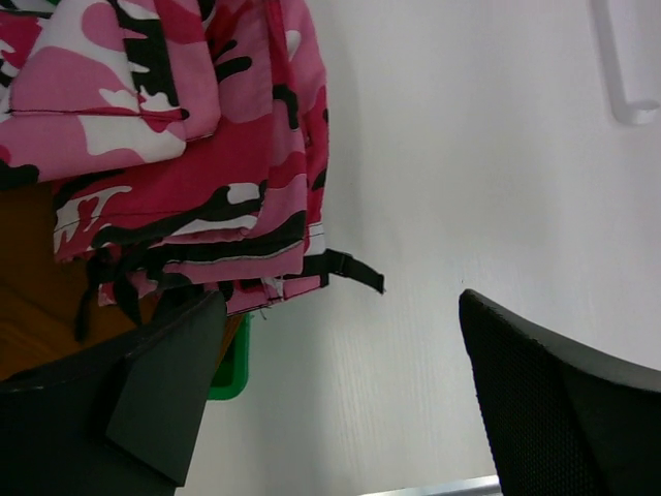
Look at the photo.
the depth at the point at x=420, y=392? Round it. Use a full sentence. Along the camera's viewing axis, the point at x=420, y=392 is 15 in out.
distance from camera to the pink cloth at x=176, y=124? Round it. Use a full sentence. The z-distance from the camera to the pink cloth at x=176, y=124 is 11 in.
